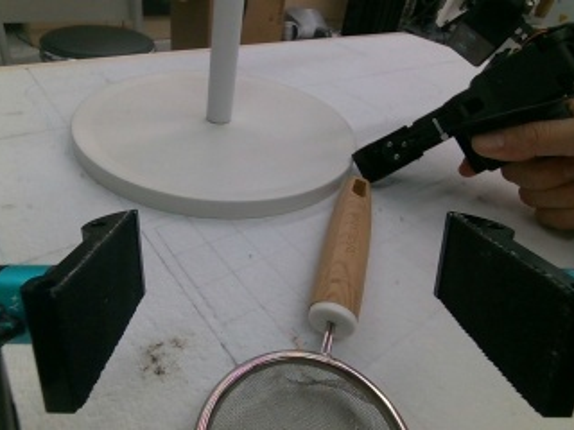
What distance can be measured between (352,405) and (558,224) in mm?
197

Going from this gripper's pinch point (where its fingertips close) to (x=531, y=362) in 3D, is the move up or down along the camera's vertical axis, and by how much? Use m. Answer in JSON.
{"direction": "down", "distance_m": 0.021}

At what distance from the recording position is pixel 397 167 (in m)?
0.264

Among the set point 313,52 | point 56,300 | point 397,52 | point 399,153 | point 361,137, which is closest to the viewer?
point 56,300

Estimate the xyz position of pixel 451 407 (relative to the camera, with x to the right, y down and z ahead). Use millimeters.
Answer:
(64, 76, 158)

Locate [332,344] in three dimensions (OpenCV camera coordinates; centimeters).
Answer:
(1.9, 5.6, 17.0)

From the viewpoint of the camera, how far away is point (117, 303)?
0.082 meters

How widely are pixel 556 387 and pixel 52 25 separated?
2288mm

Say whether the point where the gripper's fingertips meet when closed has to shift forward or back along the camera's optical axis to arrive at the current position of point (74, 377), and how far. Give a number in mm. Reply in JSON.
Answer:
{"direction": "back", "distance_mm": 49}

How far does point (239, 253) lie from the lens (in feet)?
0.666

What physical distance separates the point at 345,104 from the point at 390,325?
25.7cm

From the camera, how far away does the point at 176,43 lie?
5.856 ft

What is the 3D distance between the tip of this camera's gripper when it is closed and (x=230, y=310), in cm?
7.4

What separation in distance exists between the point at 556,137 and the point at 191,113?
23.6cm

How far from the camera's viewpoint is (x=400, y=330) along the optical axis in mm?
183

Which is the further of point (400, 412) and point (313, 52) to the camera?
point (313, 52)

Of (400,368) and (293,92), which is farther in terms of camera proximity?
(293,92)

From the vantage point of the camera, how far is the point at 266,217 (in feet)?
0.757

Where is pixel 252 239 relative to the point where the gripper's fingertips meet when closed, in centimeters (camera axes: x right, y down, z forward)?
(-1.9, 0.6, 10.0)

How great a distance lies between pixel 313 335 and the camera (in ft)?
0.565

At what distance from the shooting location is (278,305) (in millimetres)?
182

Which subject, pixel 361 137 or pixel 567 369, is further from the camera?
pixel 361 137

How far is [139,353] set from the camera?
14.9 cm

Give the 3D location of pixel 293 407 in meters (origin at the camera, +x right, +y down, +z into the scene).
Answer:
(0.002, 0.072, 0.146)

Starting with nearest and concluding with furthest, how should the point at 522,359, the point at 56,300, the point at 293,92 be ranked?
1. the point at 56,300
2. the point at 522,359
3. the point at 293,92

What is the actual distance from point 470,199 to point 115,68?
0.339 m

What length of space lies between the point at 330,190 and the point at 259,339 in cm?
12.1
